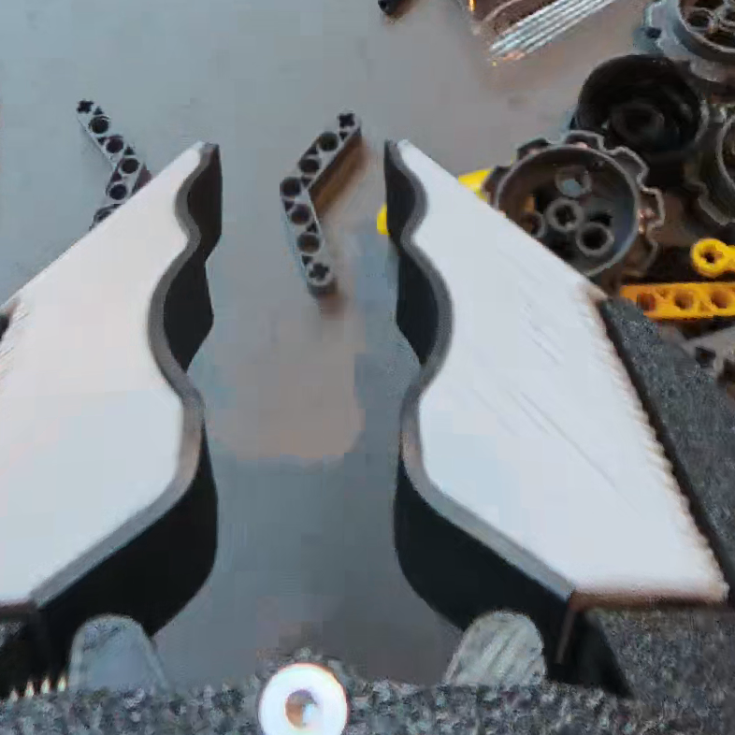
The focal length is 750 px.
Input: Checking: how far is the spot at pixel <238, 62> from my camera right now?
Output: 20 cm
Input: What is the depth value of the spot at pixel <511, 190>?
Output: 17 cm
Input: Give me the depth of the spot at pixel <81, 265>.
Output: 10 cm
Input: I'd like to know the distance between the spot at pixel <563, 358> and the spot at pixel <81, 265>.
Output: 6 cm
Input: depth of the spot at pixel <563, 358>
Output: 9 cm
